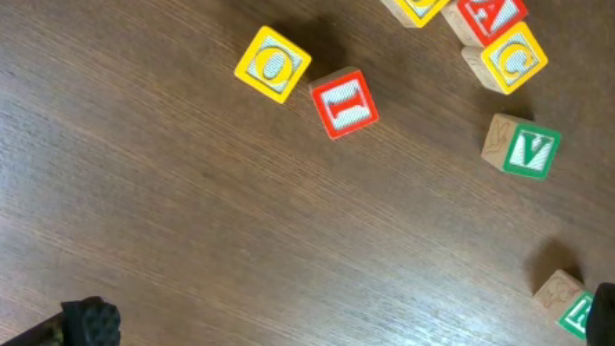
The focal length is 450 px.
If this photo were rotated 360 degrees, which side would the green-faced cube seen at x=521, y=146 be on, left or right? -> Right
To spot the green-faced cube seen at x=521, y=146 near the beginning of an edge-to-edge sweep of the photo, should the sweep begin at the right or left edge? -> Right
